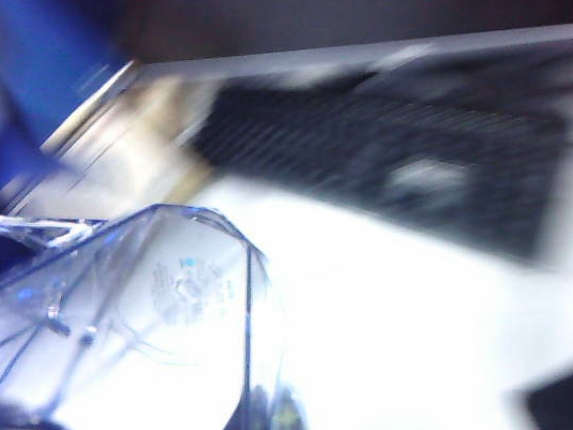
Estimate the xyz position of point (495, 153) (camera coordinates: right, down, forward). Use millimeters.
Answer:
(165, -48, 378)

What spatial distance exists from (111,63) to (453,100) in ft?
1.138

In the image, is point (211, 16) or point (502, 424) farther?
point (211, 16)

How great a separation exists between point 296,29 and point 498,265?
9.65 inches

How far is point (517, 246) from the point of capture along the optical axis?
345 millimetres

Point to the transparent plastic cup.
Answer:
(145, 315)

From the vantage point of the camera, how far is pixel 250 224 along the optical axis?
1.779 ft

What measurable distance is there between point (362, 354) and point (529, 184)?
19.0 centimetres

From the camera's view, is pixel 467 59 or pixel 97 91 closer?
pixel 467 59

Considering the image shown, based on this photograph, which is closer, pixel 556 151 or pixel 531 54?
pixel 556 151

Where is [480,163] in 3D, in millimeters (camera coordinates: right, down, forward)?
(155, -41, 382)

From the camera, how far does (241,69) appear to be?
442mm

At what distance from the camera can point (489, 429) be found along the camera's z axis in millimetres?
339

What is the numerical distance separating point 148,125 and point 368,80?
248 millimetres

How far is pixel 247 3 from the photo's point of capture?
14.21 inches

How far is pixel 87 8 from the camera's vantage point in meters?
0.441

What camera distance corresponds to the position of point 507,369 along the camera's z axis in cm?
35.0

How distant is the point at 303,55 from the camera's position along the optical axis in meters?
0.393
